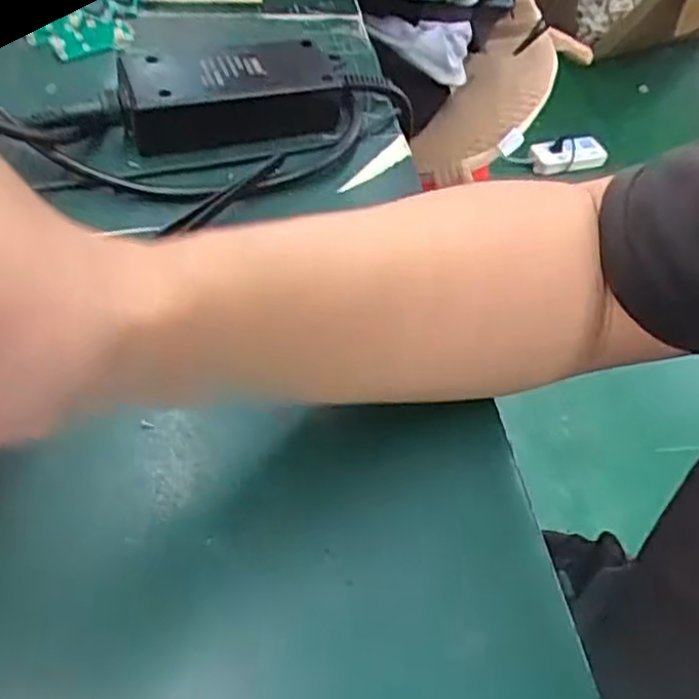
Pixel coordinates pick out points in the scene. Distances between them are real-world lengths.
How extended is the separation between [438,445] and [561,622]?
7.9 centimetres

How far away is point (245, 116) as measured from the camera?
412 millimetres

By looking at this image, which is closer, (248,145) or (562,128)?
(248,145)

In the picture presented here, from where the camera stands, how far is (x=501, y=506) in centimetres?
29.6

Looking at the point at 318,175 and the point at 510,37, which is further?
the point at 510,37

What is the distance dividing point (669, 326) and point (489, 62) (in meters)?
0.695

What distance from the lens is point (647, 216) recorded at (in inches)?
11.61

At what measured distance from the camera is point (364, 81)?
1.494ft

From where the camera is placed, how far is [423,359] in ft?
0.948

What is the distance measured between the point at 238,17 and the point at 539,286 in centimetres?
33.0

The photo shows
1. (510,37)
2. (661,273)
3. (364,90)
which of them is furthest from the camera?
(510,37)

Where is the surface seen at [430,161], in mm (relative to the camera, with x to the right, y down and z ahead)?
(92, -212, 852)

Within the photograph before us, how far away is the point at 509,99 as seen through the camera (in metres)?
0.918

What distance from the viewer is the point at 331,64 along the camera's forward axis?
1.407ft

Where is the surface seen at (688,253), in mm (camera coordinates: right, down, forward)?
(125, -36, 278)

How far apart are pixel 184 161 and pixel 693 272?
10.36 inches

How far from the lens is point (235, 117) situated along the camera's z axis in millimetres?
411

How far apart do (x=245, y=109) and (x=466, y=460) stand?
0.232 meters

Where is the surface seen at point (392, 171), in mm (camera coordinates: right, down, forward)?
(24, -100, 424)

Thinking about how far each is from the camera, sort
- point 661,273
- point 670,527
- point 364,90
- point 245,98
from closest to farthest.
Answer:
point 661,273 < point 670,527 < point 245,98 < point 364,90

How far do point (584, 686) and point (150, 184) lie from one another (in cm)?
30.5

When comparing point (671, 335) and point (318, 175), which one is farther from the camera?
point (318, 175)

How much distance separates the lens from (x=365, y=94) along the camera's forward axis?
0.457 metres
